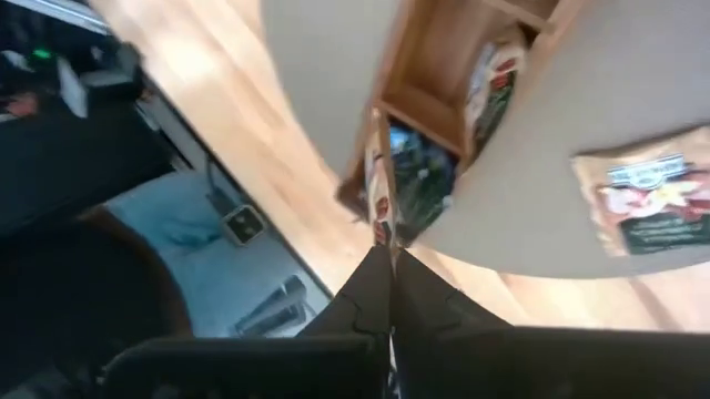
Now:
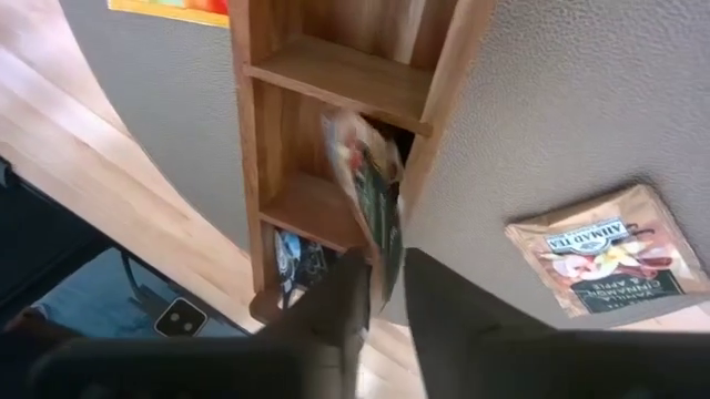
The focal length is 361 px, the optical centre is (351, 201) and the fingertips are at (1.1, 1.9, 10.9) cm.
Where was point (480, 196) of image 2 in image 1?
[562, 125]
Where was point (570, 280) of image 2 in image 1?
[619, 217]
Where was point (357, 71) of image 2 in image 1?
out of view
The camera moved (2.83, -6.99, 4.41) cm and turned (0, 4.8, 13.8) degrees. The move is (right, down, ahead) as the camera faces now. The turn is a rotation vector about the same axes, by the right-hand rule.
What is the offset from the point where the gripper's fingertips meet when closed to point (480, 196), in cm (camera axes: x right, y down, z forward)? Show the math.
Same point in image 1: (562, 125)
Lens distortion: small
With the camera's turn undone = (562, 125) rotated by (0, -4.8, -13.8) degrees = (501, 85)
Shift in y = 85 - 196 = -111 px
Pixels from centre = 85 - 201 = -116 px
Depth = (focal length × move down - pixels from centre × move ahead) / shift = (361 × (-6.99) - (-116) × 4.41) / (-111) = (-2523.39 - (-511.56)) / (-111) = -2011.83 / (-111) = 18.1 cm
Right of the camera = (x - centre x) × depth / focal length = (480 - 351) × 18.1 / 361 = 6.5 cm
Down from the camera = (y - centre y) × depth / focal length = (196 - 201) × 18.1 / 361 = -0.3 cm
From the fingertips = (right, down, depth) - fingertips = (6.5, -0.3, 18.1) - (1.1, 1.9, 10.9) = (5.4, -2.2, 7.2) cm
Would the fingertips close on that exact spot? no
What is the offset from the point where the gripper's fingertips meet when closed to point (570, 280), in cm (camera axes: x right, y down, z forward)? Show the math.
Same point in image 1: (619, 217)
Lens distortion: small
With the camera's turn undone = (619, 217) rotated by (0, -4.8, -13.8) degrees = (571, 159)
Shift in y = 159 - 280 = -121 px
Pixels from centre = 159 - 201 = -42 px
Depth = (focal length × move down - pixels from centre × move ahead) / shift = (361 × (-6.99) - (-42) × 4.41) / (-121) = (-2523.39 - (-185.22)) / (-121) = -2338.17 / (-121) = 19.3 cm
Right of the camera = (x - centre x) × depth / focal length = (570 - 351) × 19.3 / 361 = 11.7 cm
Down from the camera = (y - centre y) × depth / focal length = (280 - 201) × 19.3 / 361 = 4.2 cm
From the fingertips = (right, down, depth) - fingertips = (11.7, 4.2, 19.3) - (1.1, 1.9, 10.9) = (10.6, 2.3, 8.4) cm
Would the fingertips close on that exact spot? no
